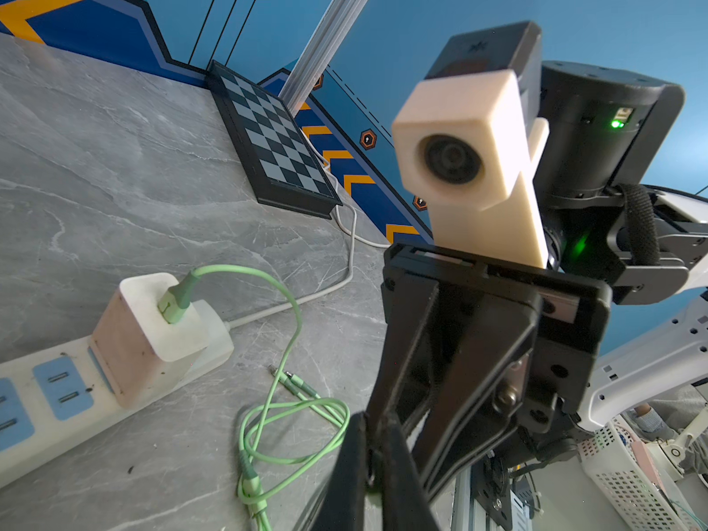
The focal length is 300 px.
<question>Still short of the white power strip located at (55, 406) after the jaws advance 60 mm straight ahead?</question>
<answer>Nope</answer>
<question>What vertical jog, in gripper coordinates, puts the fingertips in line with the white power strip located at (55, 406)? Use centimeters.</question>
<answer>down: 5.1</answer>
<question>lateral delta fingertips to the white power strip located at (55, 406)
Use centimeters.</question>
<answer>left: 17.4</answer>
